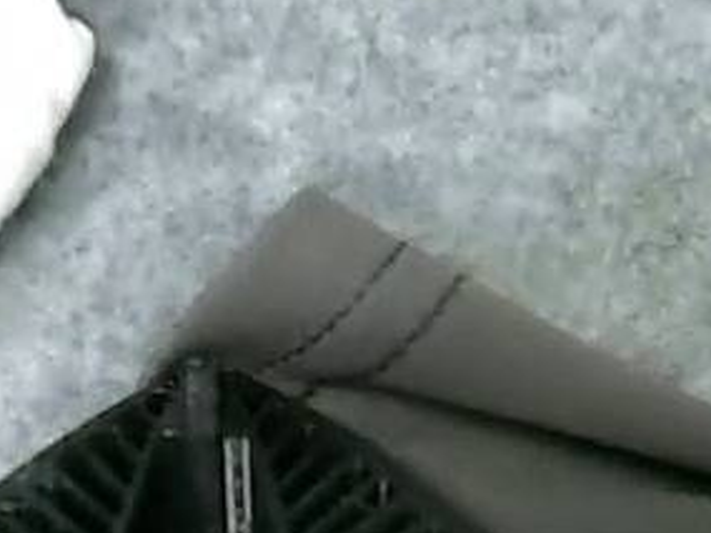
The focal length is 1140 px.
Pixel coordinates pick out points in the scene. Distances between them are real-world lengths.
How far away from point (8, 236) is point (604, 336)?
64mm

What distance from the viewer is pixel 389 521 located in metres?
0.10

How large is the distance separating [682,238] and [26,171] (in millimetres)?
68

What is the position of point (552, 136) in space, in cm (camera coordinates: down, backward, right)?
(-1.4, -12.1, 2.1)

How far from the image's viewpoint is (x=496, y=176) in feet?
0.40

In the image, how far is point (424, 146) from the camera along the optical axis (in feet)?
0.40

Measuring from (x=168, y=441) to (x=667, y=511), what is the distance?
5.5 centimetres

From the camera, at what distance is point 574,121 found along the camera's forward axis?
0.12 meters

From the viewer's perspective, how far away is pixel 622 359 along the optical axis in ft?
0.41

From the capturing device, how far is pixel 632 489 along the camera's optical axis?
13.0 cm

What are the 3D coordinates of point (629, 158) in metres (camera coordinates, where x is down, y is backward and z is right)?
(-0.011, -0.122, 0.029)

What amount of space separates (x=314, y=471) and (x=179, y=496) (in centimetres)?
1.6

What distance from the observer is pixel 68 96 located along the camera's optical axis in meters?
0.11

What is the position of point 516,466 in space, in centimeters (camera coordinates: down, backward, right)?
(2.2, -13.0, 1.8)

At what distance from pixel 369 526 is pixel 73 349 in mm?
39

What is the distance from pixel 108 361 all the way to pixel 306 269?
0.02 m

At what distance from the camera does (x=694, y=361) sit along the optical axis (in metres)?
0.12

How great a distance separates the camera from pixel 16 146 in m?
0.11
